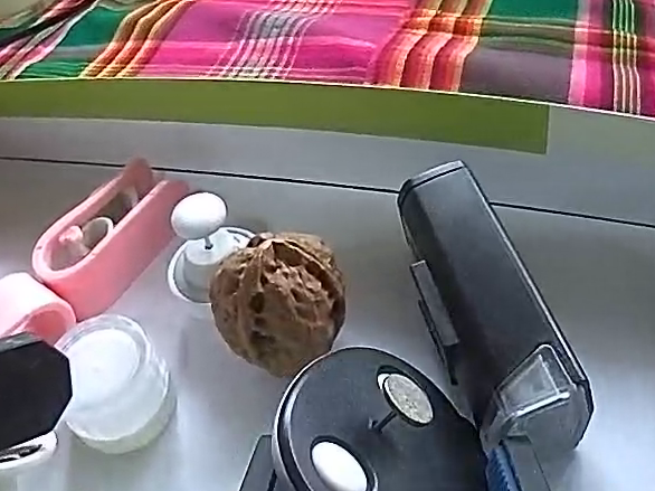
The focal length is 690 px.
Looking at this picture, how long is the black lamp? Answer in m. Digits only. 0.068
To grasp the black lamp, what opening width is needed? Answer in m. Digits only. 0.018
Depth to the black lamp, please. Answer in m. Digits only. 0.131
